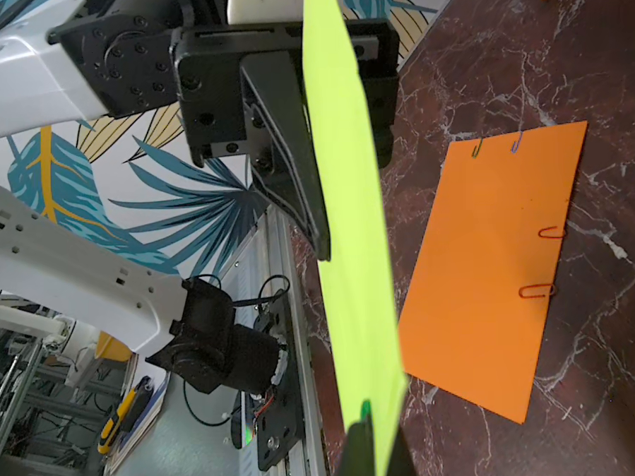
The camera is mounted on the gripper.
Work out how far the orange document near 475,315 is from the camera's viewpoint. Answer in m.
About 0.374 meters.
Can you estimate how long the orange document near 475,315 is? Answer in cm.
About 20.9 centimeters.
